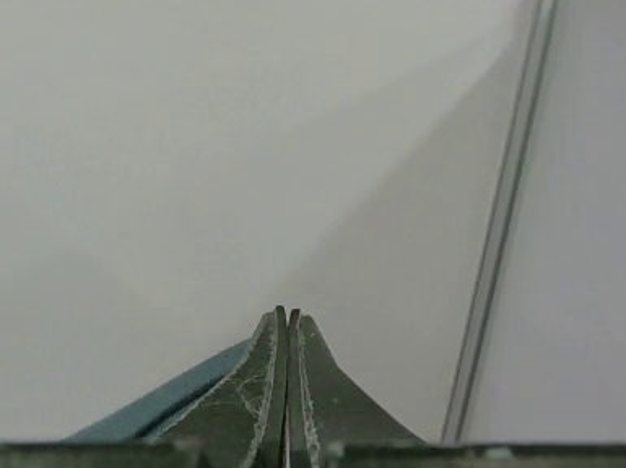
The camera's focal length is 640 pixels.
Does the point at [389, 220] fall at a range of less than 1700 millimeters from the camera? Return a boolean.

True

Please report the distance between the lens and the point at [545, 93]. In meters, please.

Its depth is about 0.809 meters.

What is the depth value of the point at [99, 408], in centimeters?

The depth is 87.8 centimeters.

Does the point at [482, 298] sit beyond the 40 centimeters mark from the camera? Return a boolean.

True

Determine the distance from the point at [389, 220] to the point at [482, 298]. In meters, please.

0.166 meters

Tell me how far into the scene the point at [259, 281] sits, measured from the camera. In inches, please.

33.8 inches from the camera.

